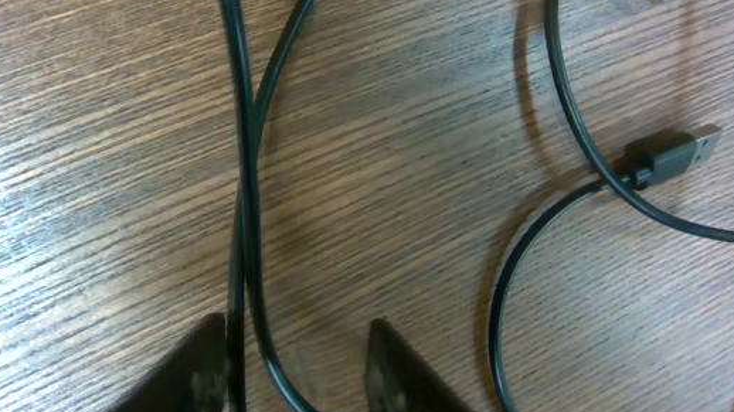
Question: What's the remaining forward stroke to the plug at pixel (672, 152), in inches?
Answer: 2.4 inches

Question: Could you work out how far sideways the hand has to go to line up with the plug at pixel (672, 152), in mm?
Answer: Right by 117 millimetres

